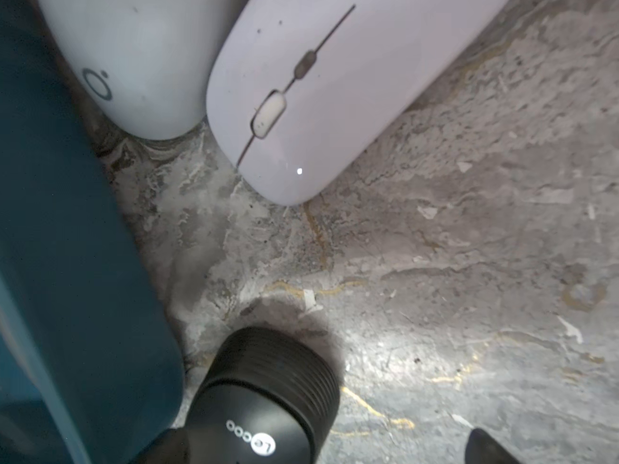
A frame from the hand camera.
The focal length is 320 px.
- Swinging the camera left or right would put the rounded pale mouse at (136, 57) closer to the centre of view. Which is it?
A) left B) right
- A) left
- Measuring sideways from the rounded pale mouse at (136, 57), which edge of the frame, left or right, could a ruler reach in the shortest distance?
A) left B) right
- A) left
